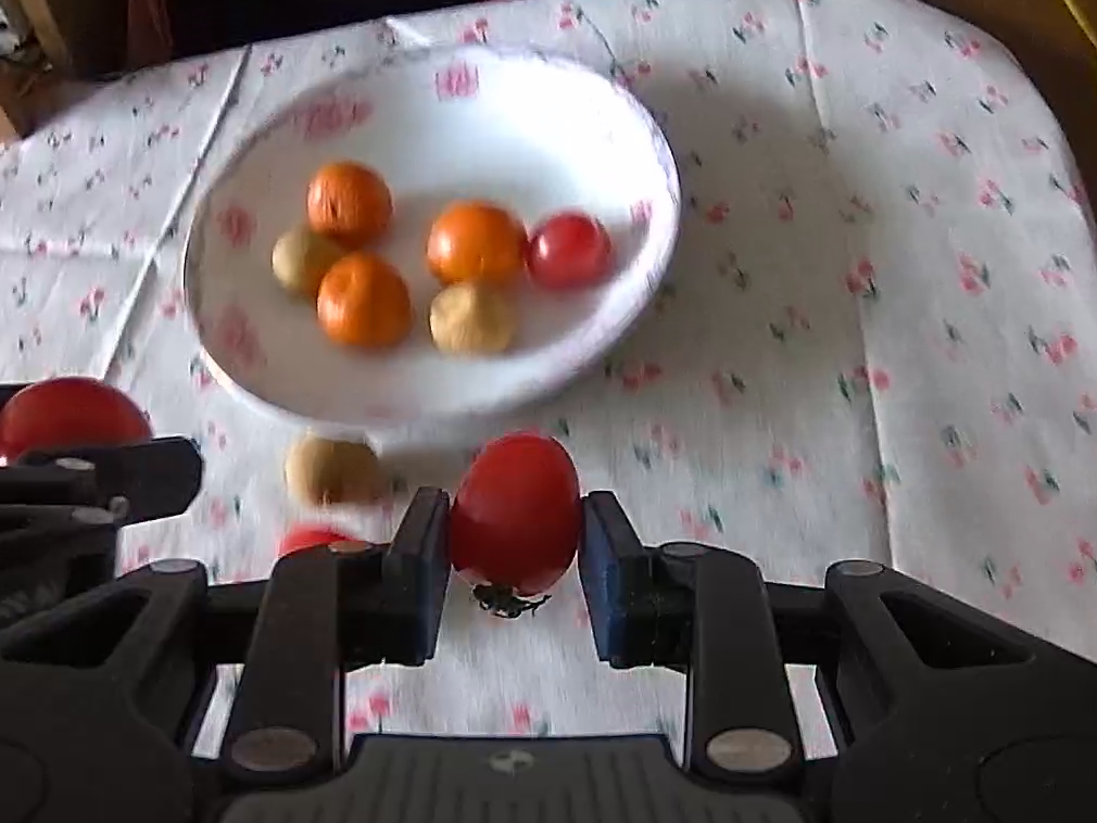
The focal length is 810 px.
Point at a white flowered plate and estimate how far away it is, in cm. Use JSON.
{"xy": [537, 134], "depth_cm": 32.7}
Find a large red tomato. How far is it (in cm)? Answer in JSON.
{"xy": [518, 516], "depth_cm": 13.6}
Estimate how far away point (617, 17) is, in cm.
35.8
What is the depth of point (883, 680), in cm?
6.5
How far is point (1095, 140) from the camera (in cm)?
35.8
